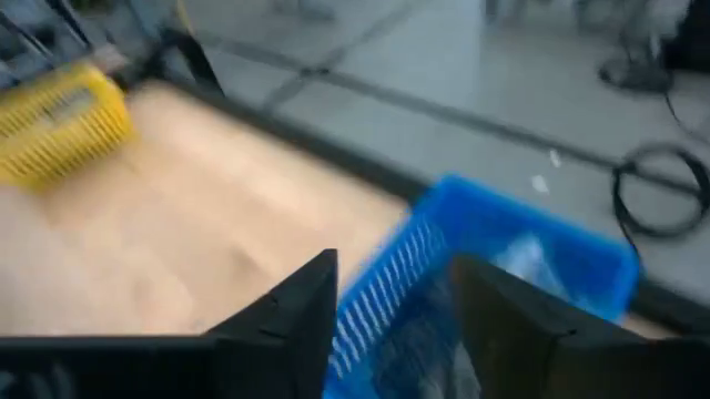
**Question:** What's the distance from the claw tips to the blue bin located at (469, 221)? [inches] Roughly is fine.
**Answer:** 5 inches

